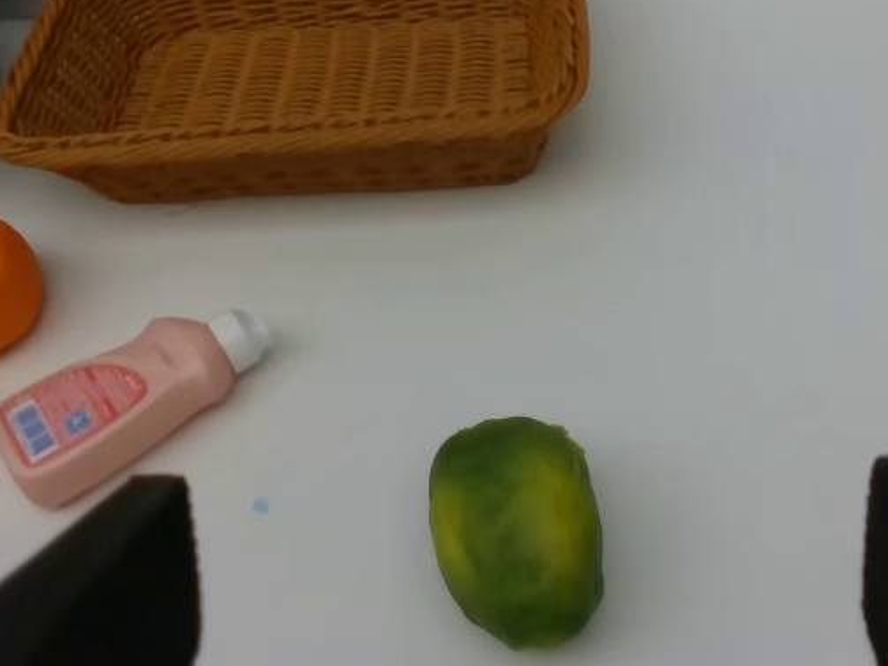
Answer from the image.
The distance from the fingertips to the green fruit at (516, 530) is 245 millimeters.
